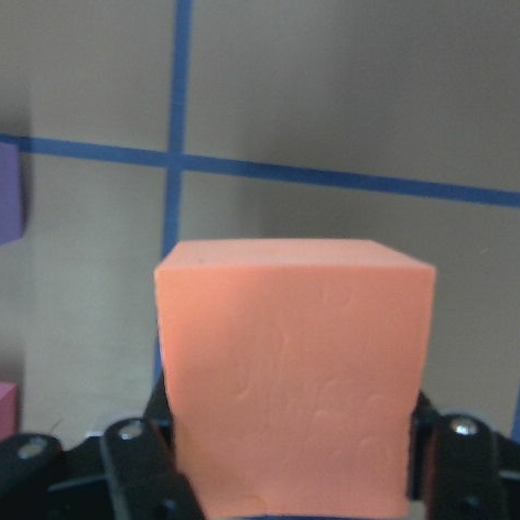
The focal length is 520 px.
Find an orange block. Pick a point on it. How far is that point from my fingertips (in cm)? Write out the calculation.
Where the fingertips would meet: at (281, 378), depth ≈ 15.9 cm
Orange block: at (293, 338), depth ≈ 11.6 cm
Ahead = object depth - fingertip depth = 11.6 - 15.9 = -4.3 cm
Right of the fingertips ≈ 0.0 cm
Down from the fingertips ≈ -1.9 cm
Distance = √(ahead² + right² + down²) = √((-4.3)² + 0.0² + (-1.9)²) = 4.7 cm
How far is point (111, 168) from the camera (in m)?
0.316
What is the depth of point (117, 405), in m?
0.344
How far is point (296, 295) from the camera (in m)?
0.114
